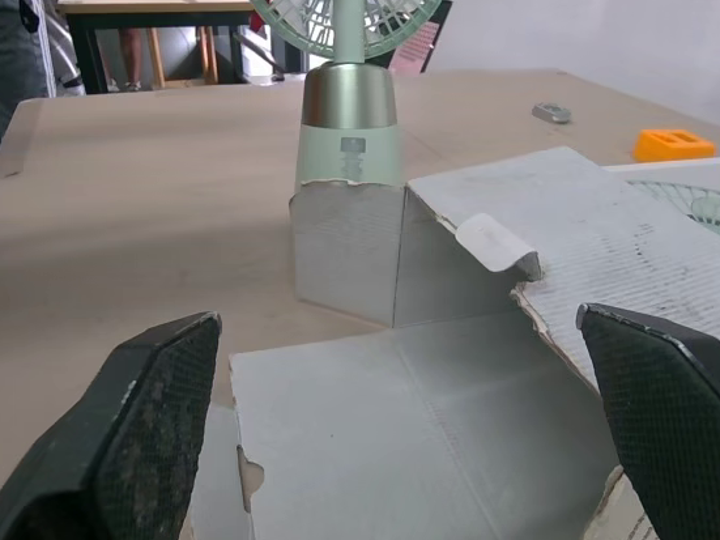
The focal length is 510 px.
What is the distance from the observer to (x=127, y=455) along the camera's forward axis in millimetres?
60

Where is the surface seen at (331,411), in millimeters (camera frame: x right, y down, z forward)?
(-12, 60, 217)

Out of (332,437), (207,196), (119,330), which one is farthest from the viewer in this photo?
(207,196)

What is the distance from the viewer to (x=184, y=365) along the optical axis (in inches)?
3.15

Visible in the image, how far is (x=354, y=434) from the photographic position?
0.207 m

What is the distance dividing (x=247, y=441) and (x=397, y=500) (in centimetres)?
6.3

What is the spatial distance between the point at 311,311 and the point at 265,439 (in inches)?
3.40

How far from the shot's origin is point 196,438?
0.085m

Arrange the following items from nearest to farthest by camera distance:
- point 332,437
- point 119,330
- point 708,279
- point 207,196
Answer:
1. point 708,279
2. point 332,437
3. point 119,330
4. point 207,196

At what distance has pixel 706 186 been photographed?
0.779ft

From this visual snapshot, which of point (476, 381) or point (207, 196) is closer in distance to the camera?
point (476, 381)

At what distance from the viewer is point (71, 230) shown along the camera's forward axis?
1.108 ft

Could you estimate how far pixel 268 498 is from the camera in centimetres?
18.2

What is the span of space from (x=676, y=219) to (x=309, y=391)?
168mm

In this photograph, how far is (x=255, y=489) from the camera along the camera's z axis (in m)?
0.185

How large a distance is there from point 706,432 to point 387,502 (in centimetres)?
13.8

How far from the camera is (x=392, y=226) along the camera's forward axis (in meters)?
0.235

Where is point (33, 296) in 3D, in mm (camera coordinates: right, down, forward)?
(-179, 14, 277)

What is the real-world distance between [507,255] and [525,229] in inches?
1.47

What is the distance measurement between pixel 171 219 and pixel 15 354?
0.142 meters

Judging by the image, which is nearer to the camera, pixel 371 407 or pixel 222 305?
pixel 371 407

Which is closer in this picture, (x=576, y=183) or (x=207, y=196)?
(x=576, y=183)

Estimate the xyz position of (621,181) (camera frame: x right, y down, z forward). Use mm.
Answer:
(119, -40, 233)
